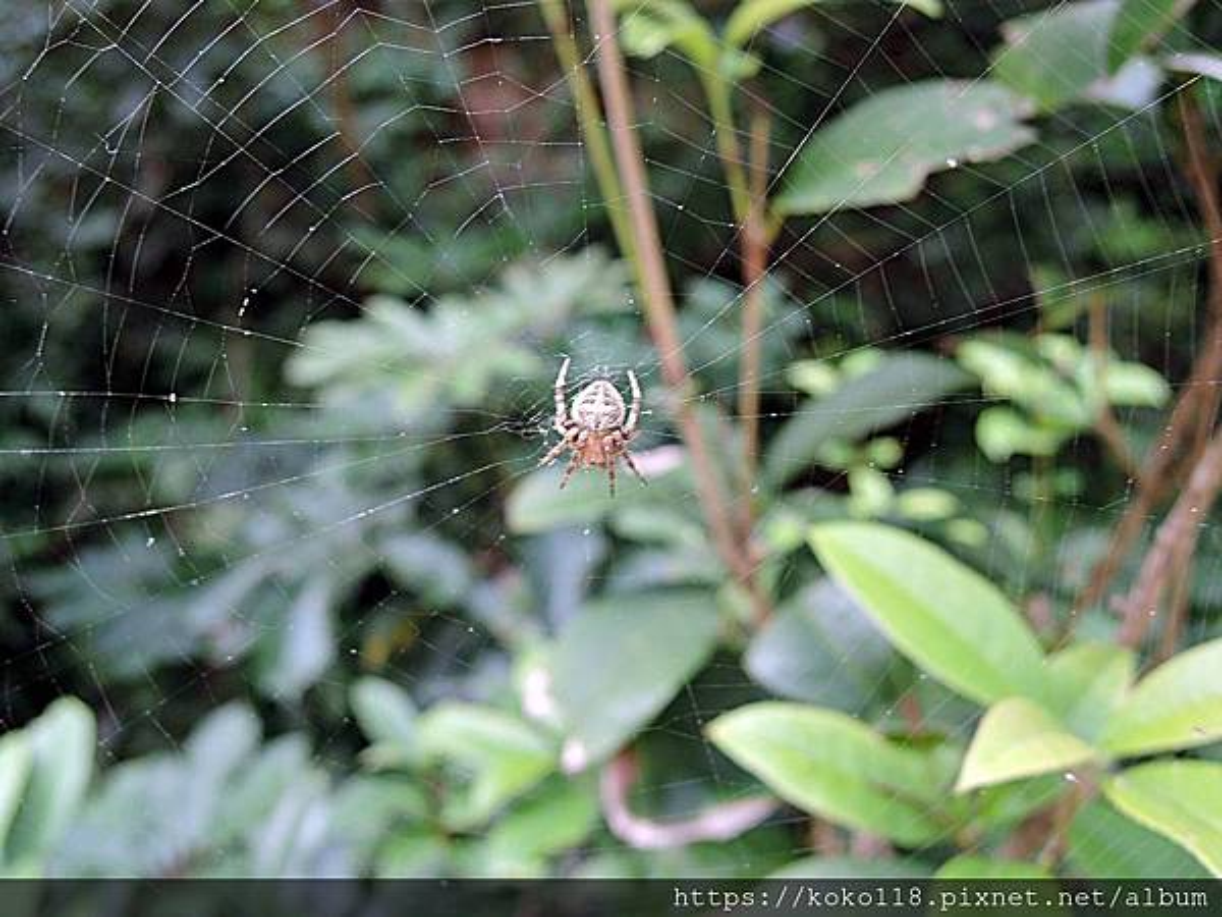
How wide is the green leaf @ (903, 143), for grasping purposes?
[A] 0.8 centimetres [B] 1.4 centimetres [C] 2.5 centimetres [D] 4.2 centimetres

[C] 2.5 centimetres

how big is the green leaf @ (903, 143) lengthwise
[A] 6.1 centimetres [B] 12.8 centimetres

[A] 6.1 centimetres

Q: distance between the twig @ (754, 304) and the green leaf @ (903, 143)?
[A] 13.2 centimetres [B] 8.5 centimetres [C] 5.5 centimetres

[C] 5.5 centimetres

